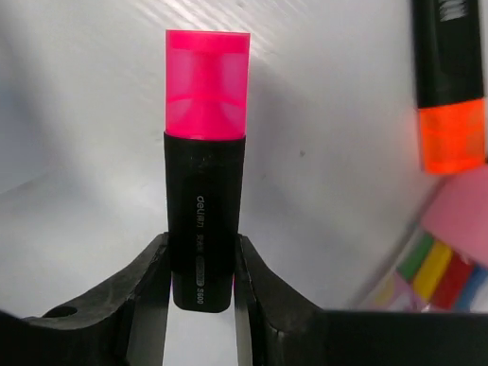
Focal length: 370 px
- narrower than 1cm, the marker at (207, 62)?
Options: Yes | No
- No
